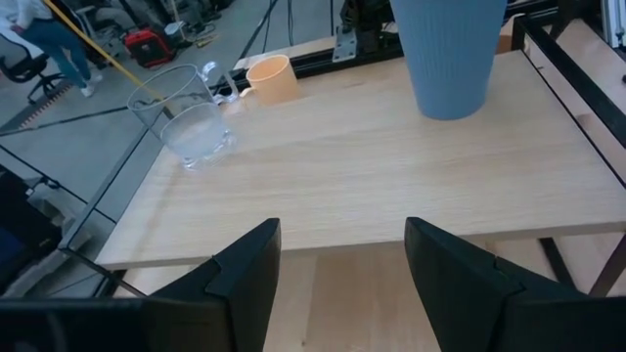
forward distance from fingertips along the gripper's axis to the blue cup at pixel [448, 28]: 127 millimetres.
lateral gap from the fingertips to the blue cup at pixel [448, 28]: 75 millimetres to the right.
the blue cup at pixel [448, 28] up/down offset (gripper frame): 77 millimetres up.
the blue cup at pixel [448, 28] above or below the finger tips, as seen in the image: Above.
